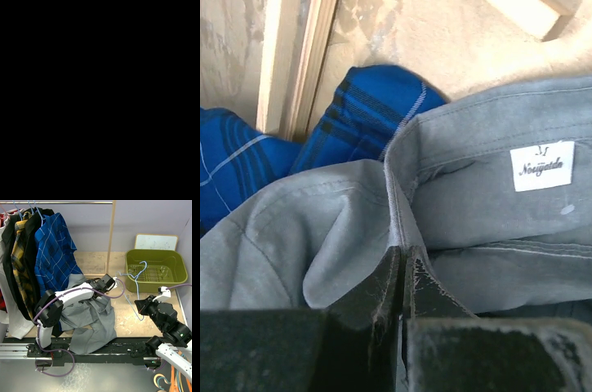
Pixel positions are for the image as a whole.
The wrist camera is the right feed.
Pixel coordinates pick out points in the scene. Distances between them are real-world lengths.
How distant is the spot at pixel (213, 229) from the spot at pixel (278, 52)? 115 mm
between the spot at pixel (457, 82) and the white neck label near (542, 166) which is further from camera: the spot at pixel (457, 82)
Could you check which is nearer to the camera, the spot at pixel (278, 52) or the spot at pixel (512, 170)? the spot at pixel (512, 170)
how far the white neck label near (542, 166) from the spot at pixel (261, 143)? 205 mm
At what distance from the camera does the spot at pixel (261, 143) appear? 253 mm
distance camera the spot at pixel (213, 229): 183 mm
